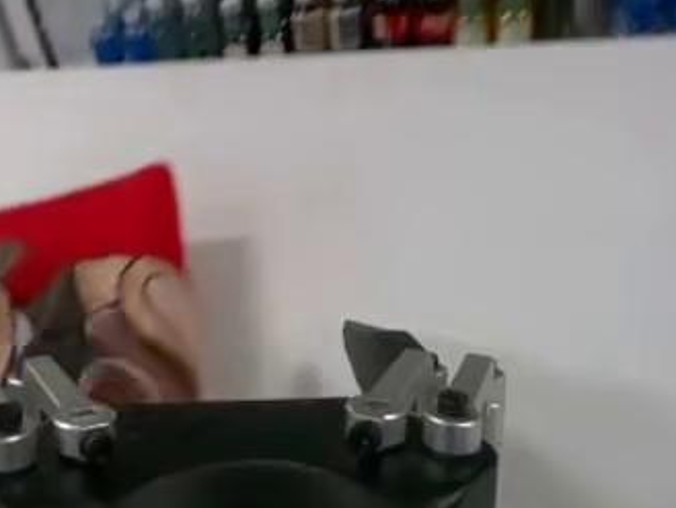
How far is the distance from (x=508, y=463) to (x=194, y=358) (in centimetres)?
10.7

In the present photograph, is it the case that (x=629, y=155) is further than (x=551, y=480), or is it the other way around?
(x=629, y=155)

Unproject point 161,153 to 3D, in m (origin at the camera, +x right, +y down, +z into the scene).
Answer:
(-0.103, -0.059, 0.387)

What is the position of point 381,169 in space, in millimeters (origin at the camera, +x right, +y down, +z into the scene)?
(20, -42, 348)

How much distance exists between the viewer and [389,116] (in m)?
0.39

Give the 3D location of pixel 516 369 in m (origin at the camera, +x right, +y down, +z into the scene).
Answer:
(0.060, 0.039, 0.246)

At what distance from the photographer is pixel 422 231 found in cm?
30.8

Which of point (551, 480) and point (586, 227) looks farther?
point (586, 227)

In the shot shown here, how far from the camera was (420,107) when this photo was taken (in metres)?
0.39

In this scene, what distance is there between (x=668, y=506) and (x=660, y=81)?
24.7 centimetres

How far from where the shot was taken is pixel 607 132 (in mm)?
349

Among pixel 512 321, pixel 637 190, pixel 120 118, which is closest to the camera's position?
pixel 512 321

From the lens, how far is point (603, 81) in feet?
1.27

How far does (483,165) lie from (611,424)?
150mm

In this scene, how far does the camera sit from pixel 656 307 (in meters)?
0.26

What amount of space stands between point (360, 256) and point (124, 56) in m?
1.21

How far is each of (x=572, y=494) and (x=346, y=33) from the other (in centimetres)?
113.8

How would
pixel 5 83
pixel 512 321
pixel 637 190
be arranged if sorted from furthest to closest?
1. pixel 5 83
2. pixel 637 190
3. pixel 512 321

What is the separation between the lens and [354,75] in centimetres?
43.0

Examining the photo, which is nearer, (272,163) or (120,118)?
(272,163)

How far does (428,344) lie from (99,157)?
0.783 ft

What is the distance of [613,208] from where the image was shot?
30.6 cm

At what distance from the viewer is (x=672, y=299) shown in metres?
0.26
